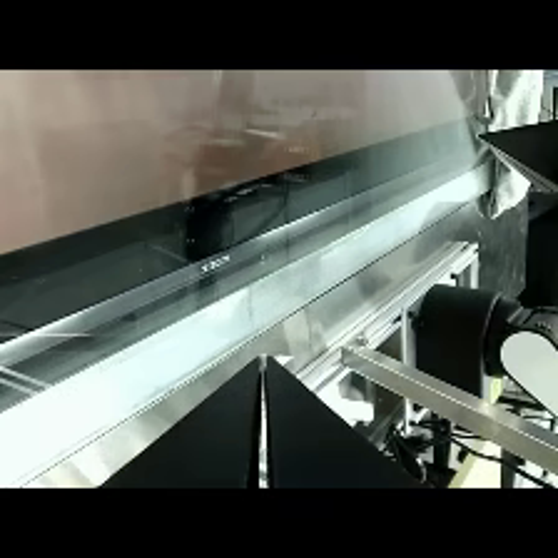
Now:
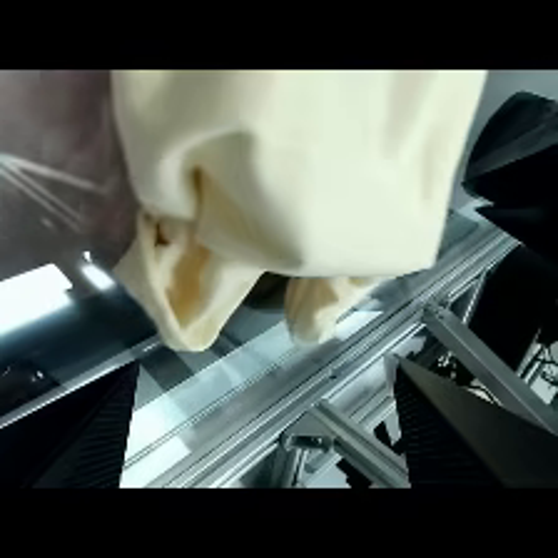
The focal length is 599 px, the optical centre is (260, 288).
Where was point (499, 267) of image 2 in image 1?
[421, 309]
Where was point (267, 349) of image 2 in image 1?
[133, 383]
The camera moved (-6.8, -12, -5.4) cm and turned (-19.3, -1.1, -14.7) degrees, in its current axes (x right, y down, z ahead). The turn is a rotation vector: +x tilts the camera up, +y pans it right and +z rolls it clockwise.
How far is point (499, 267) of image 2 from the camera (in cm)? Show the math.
Match in image 1: (421, 309)
Lens distortion: small
Corrected for the turn = (421, 309) rotated by (19.3, 1.1, 14.7) degrees = (455, 148)
Parallax in y = 148 - 267 = -119 px
Pixels from centre = 148 - 288 = -140 px
Depth = (focal length · move down - pixels from centre · move ahead) / parallax = (599 · (-12) - (-140) · (-5.4)) / (-119) = (-7188 - 756) / (-119) = -7944 / (-119) = 66.8 cm
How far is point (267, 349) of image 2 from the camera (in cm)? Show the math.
Match in image 1: (133, 383)
Lens distortion: small
Corrected for the turn = (133, 383) rotated by (19.3, 1.1, 14.7) degrees = (149, 147)
Parallax in y = 147 - 349 = -202 px
Pixels from centre = 147 - 288 = -141 px
Depth = (focal length · move down - pixels from centre · move ahead) / parallax = (599 · (-12) - (-141) · (-5.4)) / (-202) = (-7188 - 761.4) / (-202) = -7949.4 / (-202) = 39.4 cm
